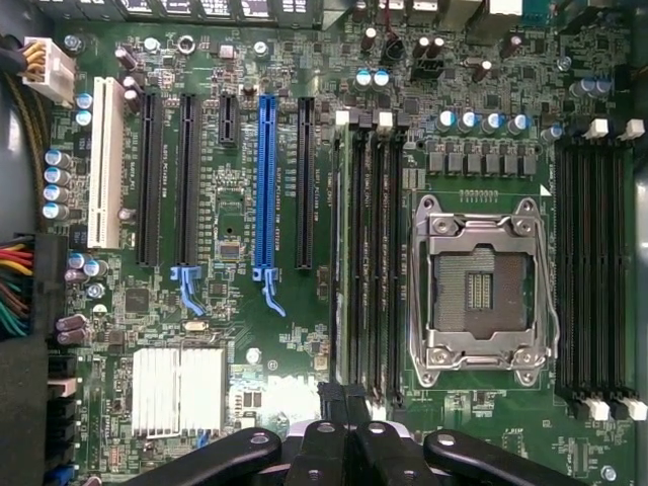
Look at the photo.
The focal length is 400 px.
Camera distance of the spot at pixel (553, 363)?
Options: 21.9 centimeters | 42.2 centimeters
21.9 centimeters
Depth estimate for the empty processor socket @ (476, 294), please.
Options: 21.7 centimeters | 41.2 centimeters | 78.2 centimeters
21.7 centimeters
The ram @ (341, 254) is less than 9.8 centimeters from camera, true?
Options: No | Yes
No
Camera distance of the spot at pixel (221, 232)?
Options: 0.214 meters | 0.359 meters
0.214 meters
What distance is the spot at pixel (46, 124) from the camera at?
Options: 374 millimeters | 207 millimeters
207 millimeters
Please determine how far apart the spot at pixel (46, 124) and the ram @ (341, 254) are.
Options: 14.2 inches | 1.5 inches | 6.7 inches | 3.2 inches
6.7 inches
